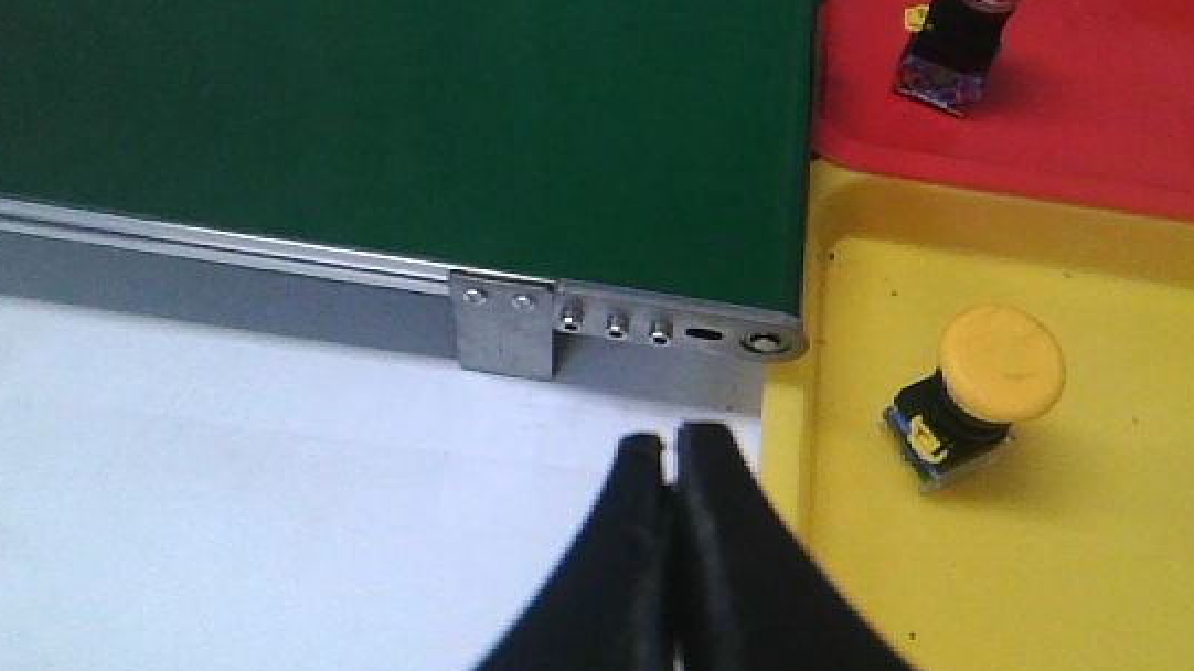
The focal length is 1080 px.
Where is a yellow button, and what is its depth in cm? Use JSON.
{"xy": [1005, 365], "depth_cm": 32.5}
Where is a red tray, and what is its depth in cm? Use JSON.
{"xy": [1186, 76], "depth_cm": 49.0}
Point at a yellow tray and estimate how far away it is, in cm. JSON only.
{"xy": [1146, 594], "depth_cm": 36.6}
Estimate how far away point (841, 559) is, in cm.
36.6
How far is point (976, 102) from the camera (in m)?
0.463
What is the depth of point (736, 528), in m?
0.091
